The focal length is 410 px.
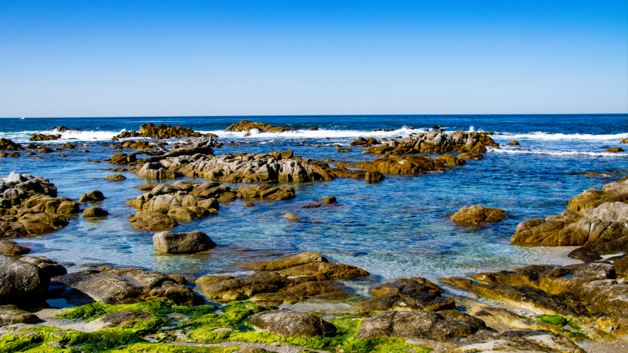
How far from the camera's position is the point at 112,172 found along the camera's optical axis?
1229 inches

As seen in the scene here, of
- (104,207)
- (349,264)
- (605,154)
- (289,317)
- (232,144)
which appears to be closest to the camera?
(289,317)

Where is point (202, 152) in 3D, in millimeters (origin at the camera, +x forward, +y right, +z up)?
(40969, -11148, 2413)

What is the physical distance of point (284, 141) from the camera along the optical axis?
6262 centimetres

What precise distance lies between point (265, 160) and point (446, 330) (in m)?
24.7

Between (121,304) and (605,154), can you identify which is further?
(605,154)

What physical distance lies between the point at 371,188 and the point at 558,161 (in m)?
20.8

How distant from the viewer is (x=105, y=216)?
683 inches

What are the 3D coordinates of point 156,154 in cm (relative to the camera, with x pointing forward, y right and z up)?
(3991, -1526, 211)

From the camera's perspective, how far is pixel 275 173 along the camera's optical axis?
28.0m

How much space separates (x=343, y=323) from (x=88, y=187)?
22167 mm

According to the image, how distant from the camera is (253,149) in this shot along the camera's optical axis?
168ft

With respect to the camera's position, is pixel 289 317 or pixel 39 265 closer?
pixel 289 317

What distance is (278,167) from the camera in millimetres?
28375

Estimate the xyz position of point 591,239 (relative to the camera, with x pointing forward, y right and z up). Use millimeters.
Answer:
(12320, 8312, -1901)

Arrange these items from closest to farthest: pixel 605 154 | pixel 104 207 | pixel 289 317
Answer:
pixel 289 317
pixel 104 207
pixel 605 154

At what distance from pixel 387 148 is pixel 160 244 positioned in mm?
36360

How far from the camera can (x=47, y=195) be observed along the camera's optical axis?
20406 millimetres

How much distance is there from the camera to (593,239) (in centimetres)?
1229

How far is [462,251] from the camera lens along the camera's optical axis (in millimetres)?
12422

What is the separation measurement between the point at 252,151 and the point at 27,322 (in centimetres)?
4104

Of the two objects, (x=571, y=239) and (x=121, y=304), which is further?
(x=571, y=239)

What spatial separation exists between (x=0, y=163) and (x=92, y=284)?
36438 millimetres
